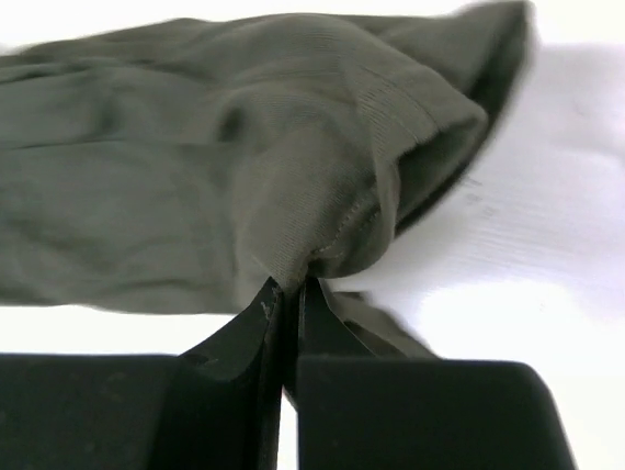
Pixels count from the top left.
depth at the spot at (11, 126)	31.9 centimetres
distance between the spot at (128, 440) and the spot at (74, 338)	42.5 centimetres
how much farther the spot at (617, 454) is than the spot at (121, 387)	28.7 centimetres
